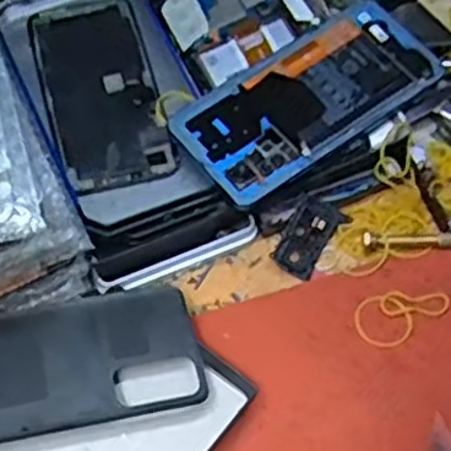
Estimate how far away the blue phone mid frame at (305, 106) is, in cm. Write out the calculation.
Edges: (202, 166), (410, 33)
Physical size ≈ 14.2 cm
Apparent size = √((410 - 202)² + (166 - 33)²) = 247 px
Focal length ≈ 790 px
Distance from the camera = focal length × physical size / apparent size = 790 × 14.2 / 247 = 45.4 cm
